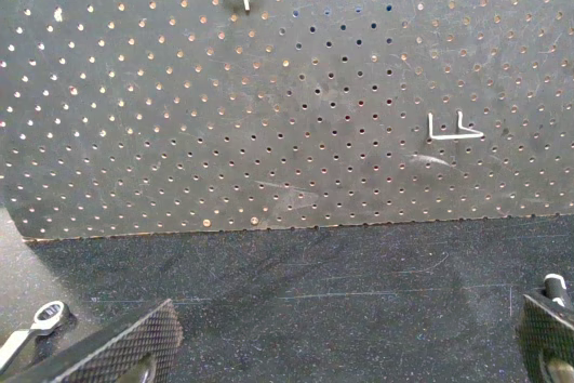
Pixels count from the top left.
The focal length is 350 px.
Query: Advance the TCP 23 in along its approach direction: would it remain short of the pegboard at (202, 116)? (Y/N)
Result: N
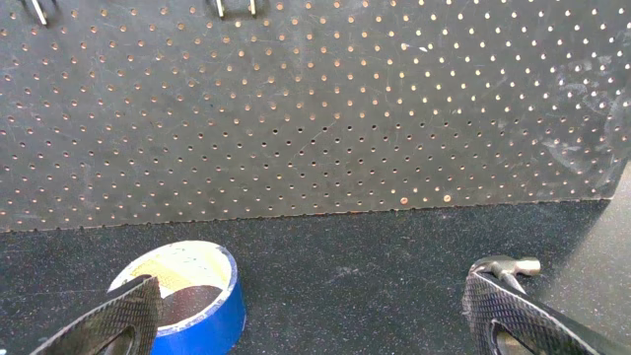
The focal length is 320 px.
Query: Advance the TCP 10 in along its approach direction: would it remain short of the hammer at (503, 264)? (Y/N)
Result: N
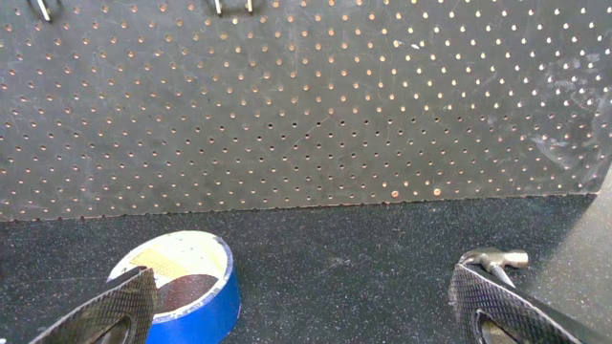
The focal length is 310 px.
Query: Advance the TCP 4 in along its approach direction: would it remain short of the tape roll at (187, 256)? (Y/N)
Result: Y
